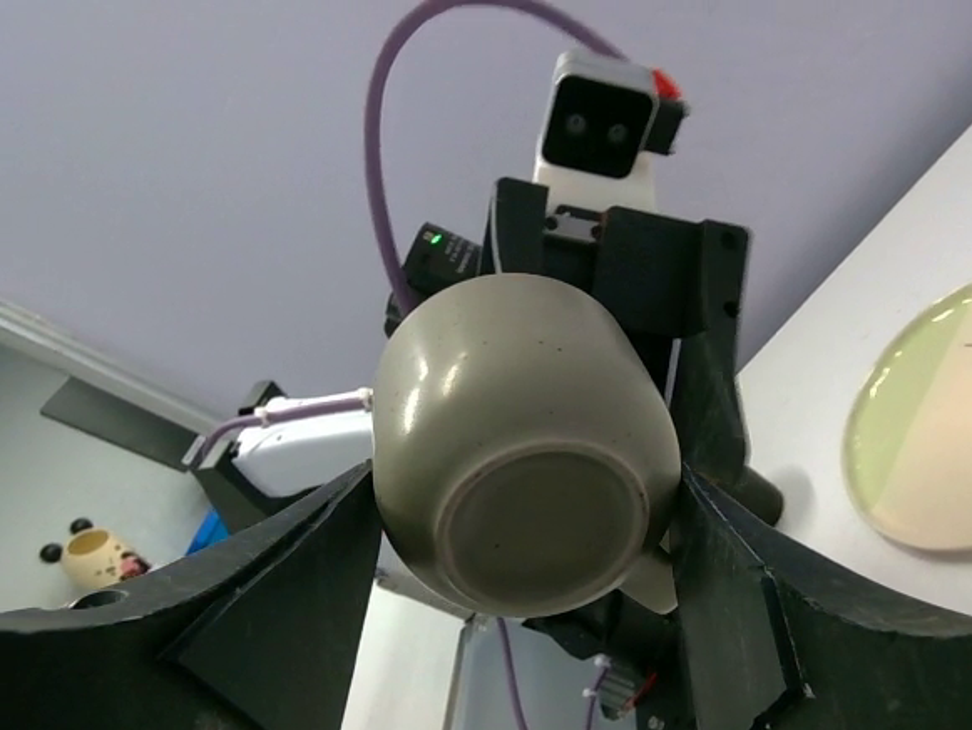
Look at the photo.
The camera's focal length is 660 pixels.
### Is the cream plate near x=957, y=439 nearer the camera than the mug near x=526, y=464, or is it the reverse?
the mug

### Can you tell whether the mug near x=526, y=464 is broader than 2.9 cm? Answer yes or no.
yes

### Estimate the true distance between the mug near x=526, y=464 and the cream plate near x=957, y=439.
0.427 m

